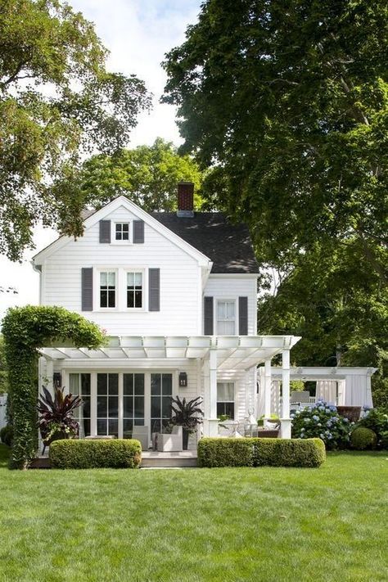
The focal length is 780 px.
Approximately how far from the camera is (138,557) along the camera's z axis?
9016 mm

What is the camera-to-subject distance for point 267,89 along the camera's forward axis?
21.9 metres

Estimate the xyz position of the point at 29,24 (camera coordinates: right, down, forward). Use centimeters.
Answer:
(-420, -684, 2002)

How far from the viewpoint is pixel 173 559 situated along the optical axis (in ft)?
29.2

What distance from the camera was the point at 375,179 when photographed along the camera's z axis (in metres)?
20.1

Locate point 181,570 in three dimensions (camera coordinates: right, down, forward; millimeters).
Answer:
(-138, 3043, 8492)

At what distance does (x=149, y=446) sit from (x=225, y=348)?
4.20 meters

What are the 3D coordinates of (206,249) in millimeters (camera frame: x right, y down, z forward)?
(420, -1383, 25875)

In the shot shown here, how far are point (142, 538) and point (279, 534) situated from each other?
177 centimetres

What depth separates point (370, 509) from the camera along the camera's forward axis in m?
11.8

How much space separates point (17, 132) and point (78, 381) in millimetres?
7232

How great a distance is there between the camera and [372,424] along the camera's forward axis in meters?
22.5

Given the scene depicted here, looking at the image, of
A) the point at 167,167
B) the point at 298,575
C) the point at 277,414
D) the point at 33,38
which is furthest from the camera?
the point at 167,167

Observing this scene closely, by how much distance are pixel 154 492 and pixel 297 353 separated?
23630 millimetres

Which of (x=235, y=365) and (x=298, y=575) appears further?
(x=235, y=365)

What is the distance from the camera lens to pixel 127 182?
127 feet

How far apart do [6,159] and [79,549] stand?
12.8 m

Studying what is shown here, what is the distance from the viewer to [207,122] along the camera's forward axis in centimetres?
2498

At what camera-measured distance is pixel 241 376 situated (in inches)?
950

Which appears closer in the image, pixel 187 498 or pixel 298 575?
pixel 298 575

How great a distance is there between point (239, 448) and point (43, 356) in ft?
21.6

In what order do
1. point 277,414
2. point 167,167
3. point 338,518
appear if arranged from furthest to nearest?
point 167,167 > point 277,414 > point 338,518

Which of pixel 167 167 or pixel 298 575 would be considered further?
pixel 167 167
